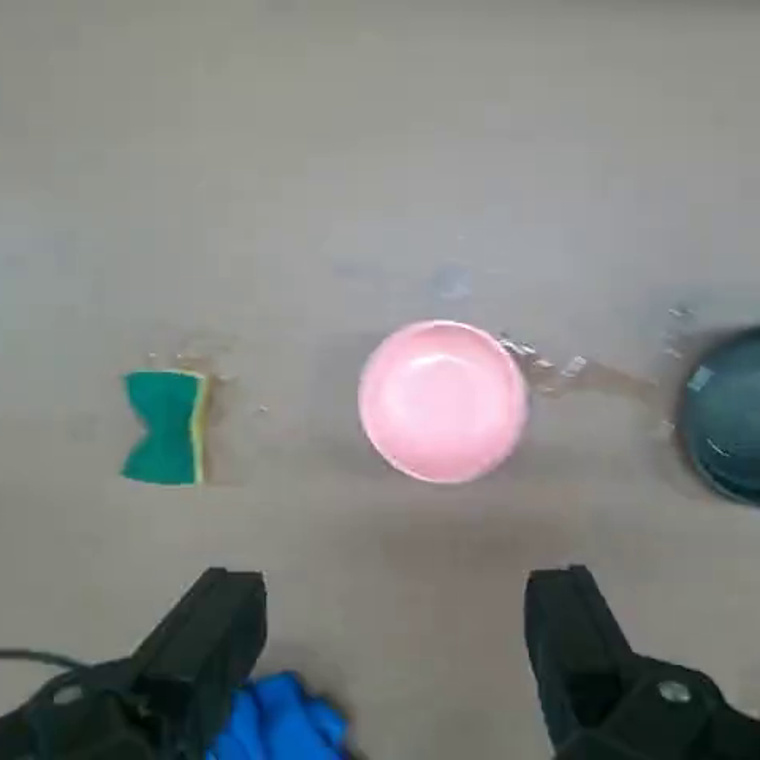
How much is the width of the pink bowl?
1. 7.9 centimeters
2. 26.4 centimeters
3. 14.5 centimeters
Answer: 3. 14.5 centimeters
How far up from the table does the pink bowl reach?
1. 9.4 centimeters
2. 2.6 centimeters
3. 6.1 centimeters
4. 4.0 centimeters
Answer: 4. 4.0 centimeters
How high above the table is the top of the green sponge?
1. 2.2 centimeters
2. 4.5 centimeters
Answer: 1. 2.2 centimeters
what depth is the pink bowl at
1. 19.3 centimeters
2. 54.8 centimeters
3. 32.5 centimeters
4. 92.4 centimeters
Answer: 2. 54.8 centimeters
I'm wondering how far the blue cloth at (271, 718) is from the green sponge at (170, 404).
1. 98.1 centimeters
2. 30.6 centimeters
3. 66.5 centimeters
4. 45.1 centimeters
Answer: 2. 30.6 centimeters
